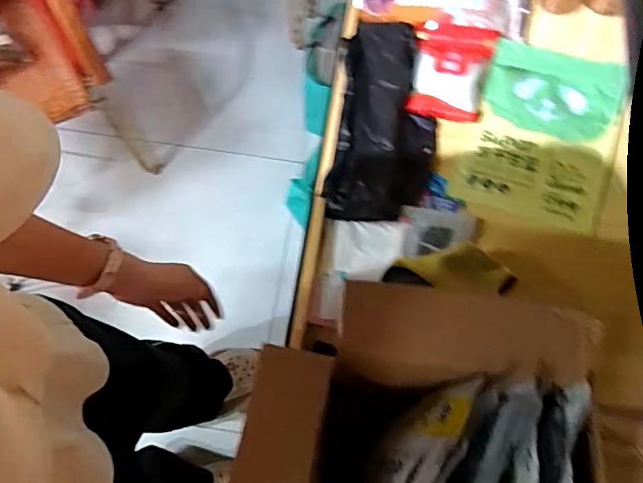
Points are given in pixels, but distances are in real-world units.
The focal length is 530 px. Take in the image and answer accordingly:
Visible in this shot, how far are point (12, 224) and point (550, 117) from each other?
2.725 feet

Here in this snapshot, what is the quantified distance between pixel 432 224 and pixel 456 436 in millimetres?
391

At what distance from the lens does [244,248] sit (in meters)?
1.508

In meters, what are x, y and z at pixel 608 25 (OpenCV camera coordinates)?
(0.538, -0.406, 0.986)

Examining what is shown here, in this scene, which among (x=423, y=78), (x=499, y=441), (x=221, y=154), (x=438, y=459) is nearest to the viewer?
(x=438, y=459)

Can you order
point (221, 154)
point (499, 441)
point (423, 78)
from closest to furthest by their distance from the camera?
point (499, 441)
point (423, 78)
point (221, 154)

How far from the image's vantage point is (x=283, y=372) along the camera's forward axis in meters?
0.572

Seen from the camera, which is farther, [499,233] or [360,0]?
[360,0]

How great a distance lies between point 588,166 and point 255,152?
100.7 cm

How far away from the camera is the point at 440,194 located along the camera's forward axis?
0.872 metres

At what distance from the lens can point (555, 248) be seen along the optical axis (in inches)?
32.40

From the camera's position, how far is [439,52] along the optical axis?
966 millimetres

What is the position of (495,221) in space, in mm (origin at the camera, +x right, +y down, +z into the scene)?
(280, -32, 849)

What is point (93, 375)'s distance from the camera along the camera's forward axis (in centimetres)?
59.2

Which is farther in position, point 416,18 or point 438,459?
point 416,18

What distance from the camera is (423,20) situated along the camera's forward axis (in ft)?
3.193

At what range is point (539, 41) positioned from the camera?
101.7 cm

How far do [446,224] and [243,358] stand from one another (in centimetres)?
70.9

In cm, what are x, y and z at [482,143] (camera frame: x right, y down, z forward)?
(27.4, -16.7, 89.6)

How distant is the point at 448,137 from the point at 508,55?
0.198 metres

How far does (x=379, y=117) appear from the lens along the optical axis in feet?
2.927

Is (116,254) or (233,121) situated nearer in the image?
(116,254)

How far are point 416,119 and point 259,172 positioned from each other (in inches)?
30.09
